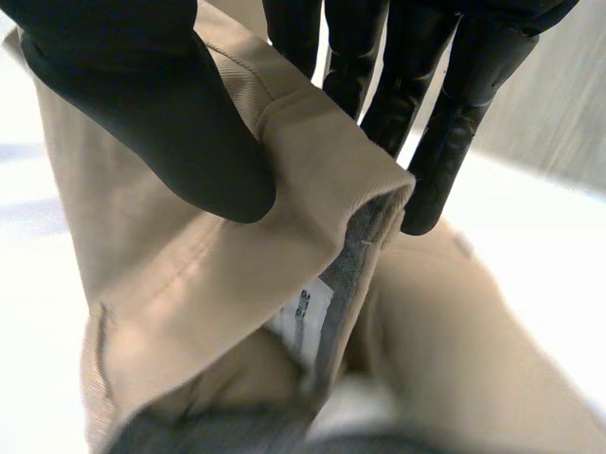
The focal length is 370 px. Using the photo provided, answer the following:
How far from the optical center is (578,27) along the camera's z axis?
588 millimetres

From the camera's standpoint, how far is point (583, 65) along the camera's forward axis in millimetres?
595

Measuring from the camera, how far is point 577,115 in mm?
618

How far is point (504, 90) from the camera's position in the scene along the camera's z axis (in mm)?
687

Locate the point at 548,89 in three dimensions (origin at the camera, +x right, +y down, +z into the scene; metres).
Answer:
(0.429, -0.232, 0.637)

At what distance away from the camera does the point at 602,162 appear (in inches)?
24.00

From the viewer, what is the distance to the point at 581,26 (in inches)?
23.00

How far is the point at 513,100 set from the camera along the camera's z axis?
68.2cm

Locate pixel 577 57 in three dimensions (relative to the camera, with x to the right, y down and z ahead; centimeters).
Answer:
(44.9, -27.1, 59.9)

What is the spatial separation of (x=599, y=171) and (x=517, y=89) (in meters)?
0.197

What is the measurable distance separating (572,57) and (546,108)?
8.3 centimetres

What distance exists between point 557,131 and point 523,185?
0.208 metres

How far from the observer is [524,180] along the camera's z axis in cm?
54.4

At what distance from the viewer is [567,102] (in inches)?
24.52

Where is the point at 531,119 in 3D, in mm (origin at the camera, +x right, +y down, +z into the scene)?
(419, -189, 668)
